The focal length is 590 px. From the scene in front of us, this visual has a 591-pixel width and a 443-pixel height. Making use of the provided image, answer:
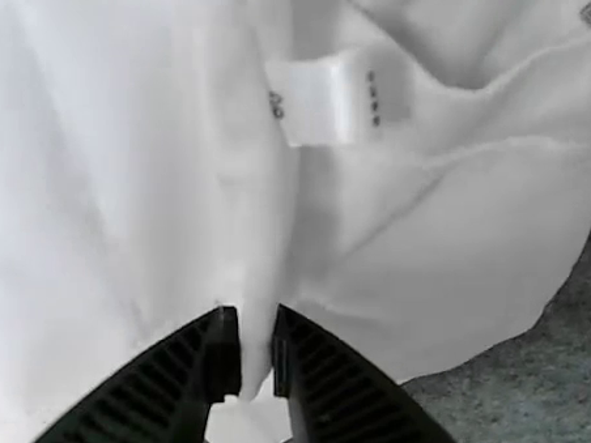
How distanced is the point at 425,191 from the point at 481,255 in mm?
22

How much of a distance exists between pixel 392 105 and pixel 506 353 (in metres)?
0.085

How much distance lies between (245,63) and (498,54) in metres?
0.048

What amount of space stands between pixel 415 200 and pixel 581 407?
0.093m

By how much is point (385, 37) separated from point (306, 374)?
6.3cm

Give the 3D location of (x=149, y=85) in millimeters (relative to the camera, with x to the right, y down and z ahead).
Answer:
(-29, -27, 116)

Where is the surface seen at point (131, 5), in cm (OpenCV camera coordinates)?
(-3.0, -4.0, 10.9)

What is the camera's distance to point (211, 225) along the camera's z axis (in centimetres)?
13.5

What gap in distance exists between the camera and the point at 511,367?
0.554 ft

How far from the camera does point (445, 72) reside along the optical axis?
0.117 meters

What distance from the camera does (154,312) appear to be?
0.485 ft

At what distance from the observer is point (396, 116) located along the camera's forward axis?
120 millimetres

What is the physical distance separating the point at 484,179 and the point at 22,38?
9.8 centimetres

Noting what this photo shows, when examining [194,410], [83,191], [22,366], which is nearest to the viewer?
[194,410]

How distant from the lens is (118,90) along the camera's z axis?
116 mm

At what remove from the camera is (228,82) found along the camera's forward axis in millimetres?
115

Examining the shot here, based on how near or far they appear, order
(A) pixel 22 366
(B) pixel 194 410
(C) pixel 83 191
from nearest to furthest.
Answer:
(B) pixel 194 410
(C) pixel 83 191
(A) pixel 22 366

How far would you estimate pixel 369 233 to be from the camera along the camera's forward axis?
136mm

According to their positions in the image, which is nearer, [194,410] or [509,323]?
[194,410]

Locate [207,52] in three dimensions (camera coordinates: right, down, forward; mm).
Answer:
(-17, -32, 112)

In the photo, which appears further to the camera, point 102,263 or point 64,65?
point 102,263

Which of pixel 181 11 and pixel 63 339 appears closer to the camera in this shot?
pixel 181 11

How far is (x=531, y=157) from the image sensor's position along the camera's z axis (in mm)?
128
